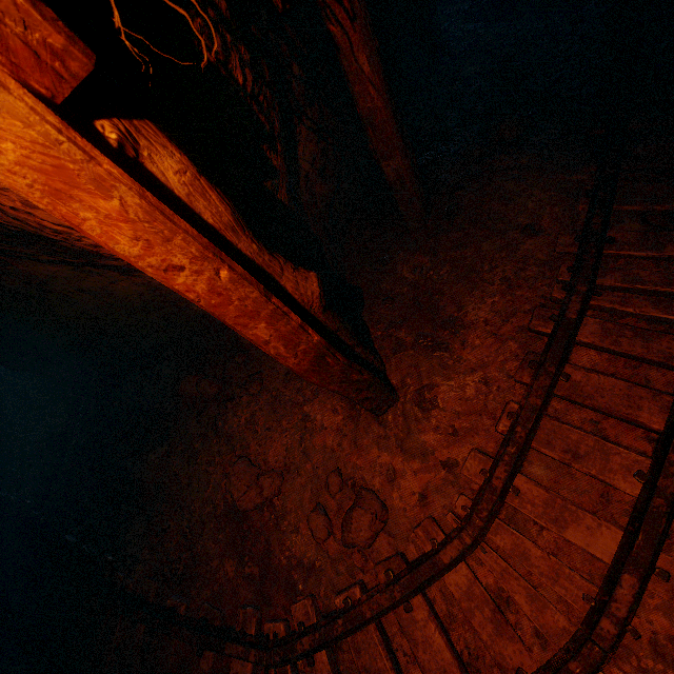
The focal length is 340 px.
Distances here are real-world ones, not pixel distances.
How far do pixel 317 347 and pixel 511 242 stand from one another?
7.01 feet

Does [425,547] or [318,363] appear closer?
[318,363]

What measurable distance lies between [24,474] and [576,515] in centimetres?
665

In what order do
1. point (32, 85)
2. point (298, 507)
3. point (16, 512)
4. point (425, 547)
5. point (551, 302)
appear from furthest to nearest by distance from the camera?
point (16, 512) → point (298, 507) → point (551, 302) → point (425, 547) → point (32, 85)

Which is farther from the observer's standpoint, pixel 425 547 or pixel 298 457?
pixel 298 457

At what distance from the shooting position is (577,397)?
2.22m

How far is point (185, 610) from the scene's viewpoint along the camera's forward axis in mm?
2883

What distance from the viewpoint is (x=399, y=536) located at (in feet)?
8.16

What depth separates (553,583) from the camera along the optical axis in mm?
1925

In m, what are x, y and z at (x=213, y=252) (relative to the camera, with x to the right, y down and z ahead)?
(-0.41, -0.28, 1.13)

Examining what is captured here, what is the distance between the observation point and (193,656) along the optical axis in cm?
267

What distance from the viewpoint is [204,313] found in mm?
3965

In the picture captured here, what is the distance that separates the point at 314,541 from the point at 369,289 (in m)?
2.35

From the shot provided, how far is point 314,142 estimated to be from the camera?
10.6 ft

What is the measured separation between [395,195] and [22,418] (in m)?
6.75

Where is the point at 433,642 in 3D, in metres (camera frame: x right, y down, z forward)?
(0.59, 1.87, 2.06)

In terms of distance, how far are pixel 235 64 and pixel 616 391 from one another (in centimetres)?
299

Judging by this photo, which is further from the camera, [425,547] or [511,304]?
[511,304]

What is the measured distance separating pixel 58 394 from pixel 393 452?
5.41 m

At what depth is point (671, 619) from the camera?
5.55 ft

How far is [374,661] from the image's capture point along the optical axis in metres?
2.15

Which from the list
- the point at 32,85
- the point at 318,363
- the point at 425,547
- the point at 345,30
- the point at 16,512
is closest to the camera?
the point at 32,85

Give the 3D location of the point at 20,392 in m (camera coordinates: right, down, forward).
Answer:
(-5.59, 0.98, 5.96)
